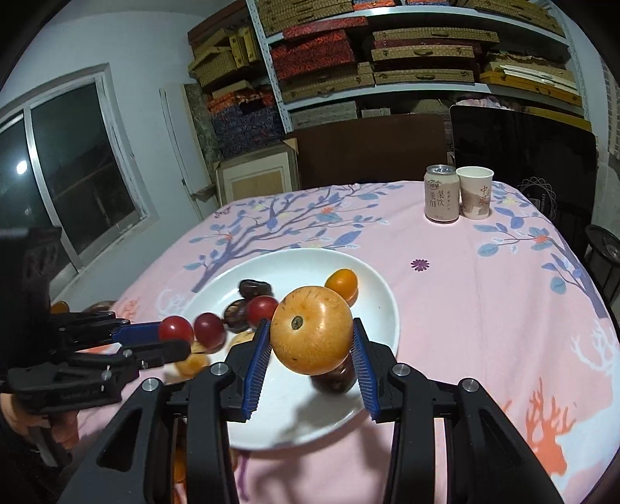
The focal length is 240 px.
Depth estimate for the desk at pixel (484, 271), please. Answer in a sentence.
The z-distance from the camera to the desk at pixel (484, 271) is 24.9 centimeters.
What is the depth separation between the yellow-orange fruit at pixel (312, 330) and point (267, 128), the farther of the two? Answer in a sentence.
Compared with the yellow-orange fruit at pixel (312, 330), point (267, 128) is farther from the lens by 125.2 centimeters.
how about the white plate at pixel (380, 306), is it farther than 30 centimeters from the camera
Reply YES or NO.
NO
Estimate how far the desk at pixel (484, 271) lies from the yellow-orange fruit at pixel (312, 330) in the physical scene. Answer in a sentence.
The distance from the yellow-orange fruit at pixel (312, 330) to the desk at pixel (484, 271) is 26.9 centimeters.
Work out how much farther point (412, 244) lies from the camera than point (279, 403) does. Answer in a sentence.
Point (412, 244) sits deeper in the scene than point (279, 403), by 15.8 centimeters.
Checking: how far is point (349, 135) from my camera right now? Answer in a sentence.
Seen from the camera, point (349, 135) lies at a depth of 113.6 centimeters.
